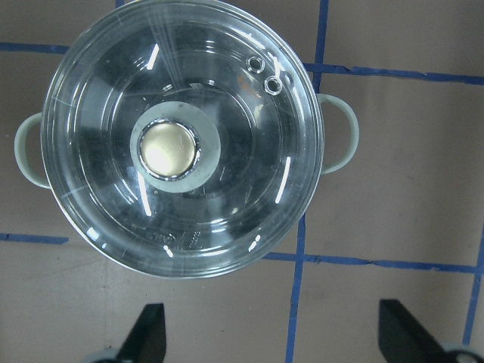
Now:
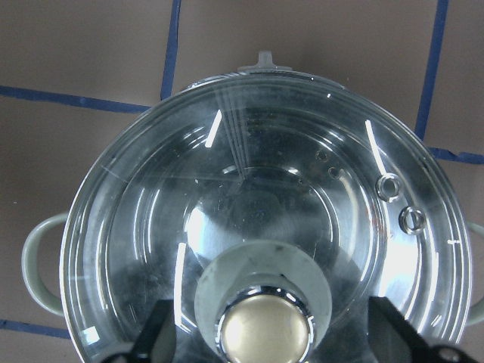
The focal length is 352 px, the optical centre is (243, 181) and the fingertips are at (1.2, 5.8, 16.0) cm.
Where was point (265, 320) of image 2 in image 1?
[166, 138]
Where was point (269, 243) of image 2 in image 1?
[174, 103]
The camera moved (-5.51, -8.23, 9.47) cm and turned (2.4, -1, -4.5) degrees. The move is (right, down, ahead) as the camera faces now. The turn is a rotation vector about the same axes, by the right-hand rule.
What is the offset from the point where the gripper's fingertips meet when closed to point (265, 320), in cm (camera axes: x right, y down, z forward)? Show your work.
In image 1: (166, 138)
Lens distortion: small
Corrected for the turn = (166, 138) rotated by (-2.4, 1, 4.5) degrees = (176, 147)
Shift in y = 147 - 320 = -173 px
Pixels from centre = 147 - 181 = -34 px
Depth = (focal length * move down - pixels from centre * move ahead) / shift = (352 * (-8.23) - (-34) * 9.47) / (-173) = (-2896.96 - (-321.98)) / (-173) = -2574.98 / (-173) = 14.9 cm
Right of the camera = (x - centre x) * depth / focal length = (265 - 243) * 14.9 / 352 = 0.9 cm
Down from the camera = (y - centre y) * depth / focal length = (320 - 181) * 14.9 / 352 = 5.9 cm
Offset = (right, down, depth) - fingertips = (0.9, 5.9, 14.9) - (1.2, 5.8, 16.0) = (-0.3, 0.1, -1.1) cm
Is that point where the fingertips would close? yes
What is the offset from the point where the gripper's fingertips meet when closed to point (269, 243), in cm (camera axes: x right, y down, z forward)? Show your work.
In image 1: (174, 103)
Lens distortion: small
Corrected for the turn = (174, 103) rotated by (-2.4, 1, 4.5) degrees = (187, 114)
Shift in y = 114 - 243 = -129 px
Pixels from centre = 114 - 181 = -67 px
Depth = (focal length * move down - pixels from centre * move ahead) / shift = (352 * (-8.23) - (-67) * 9.47) / (-129) = (-2896.96 - (-634.49)) / (-129) = -2262.47 / (-129) = 17.5 cm
Right of the camera = (x - centre x) * depth / focal length = (269 - 243) * 17.5 / 352 = 1.3 cm
Down from the camera = (y - centre y) * depth / focal length = (243 - 181) * 17.5 / 352 = 3.1 cm
Offset = (right, down, depth) - fingertips = (1.3, 3.1, 17.5) - (1.2, 5.8, 16.0) = (0.1, -2.7, 1.5) cm
Is that point where the fingertips would close? no
